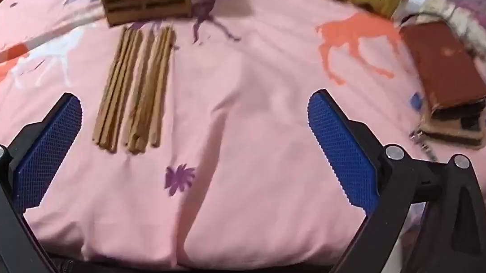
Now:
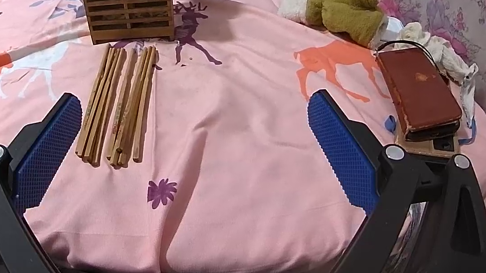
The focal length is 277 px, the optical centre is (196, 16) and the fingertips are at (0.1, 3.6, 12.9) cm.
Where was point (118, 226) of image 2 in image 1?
[134, 215]
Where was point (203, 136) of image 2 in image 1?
[222, 117]
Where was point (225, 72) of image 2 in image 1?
[245, 49]
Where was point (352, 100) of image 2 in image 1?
[376, 76]
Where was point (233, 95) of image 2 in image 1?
[253, 73]
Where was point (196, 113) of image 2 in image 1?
[215, 93]
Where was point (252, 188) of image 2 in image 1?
[273, 172]
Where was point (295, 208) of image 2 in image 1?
[317, 192]
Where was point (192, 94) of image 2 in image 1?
[211, 74]
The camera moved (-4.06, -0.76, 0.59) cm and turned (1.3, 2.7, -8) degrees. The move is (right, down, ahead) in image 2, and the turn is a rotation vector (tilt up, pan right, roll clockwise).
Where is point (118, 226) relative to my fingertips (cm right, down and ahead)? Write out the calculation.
Match in image 1: (134, 215)
Lens distortion: too large to triangulate
Depth by eye ≈ 17.2 cm
Right of the camera ≈ -6.4 cm
Down from the camera ≈ 17.4 cm
From the fingertips = (right, down, depth) - fingertips = (-6.4, 17.4, 17.2) - (0.1, 3.6, 12.9) = (-6.5, 13.8, 4.3) cm
Between the fingers? no
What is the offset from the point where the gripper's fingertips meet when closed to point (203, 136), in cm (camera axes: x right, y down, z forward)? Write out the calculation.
Match in image 1: (222, 117)
Lens distortion: small
Corrected for the turn = (222, 117) rotated by (-1.3, -2.7, 8) degrees = (194, 126)
Parallax in y = 126 - 136 = -10 px
Pixels from centre = 126 - 16 = 110 px
Depth = (focal length × move down - pixels from centre × move ahead) / parallax = (277 × (-0.76) - 110 × 0.59) / (-10) = (-210.52 - 64.9) / (-10) = -275.42 / (-10) = 27.5 cm
Right of the camera ≈ 0.7 cm
Down from the camera ≈ 12.8 cm
From the fingertips = (right, down, depth) - fingertips = (0.7, 12.8, 27.5) - (0.1, 3.6, 12.9) = (0.6, 9.2, 14.6) cm
Between the fingers? no
